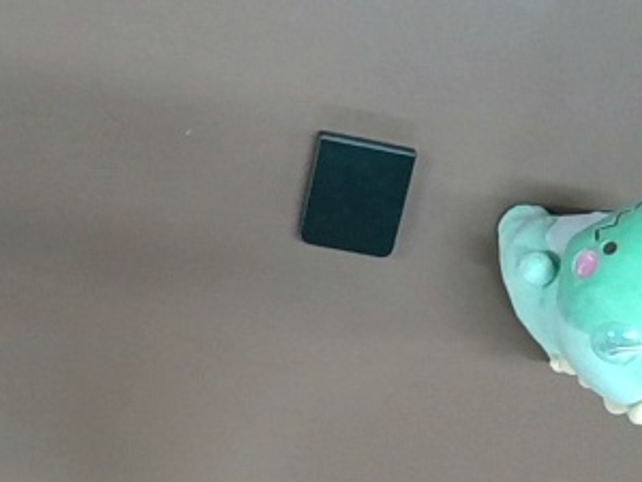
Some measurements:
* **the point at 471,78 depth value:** 60.8 cm
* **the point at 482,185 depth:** 63.0 cm
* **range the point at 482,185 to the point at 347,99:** 12.0 cm
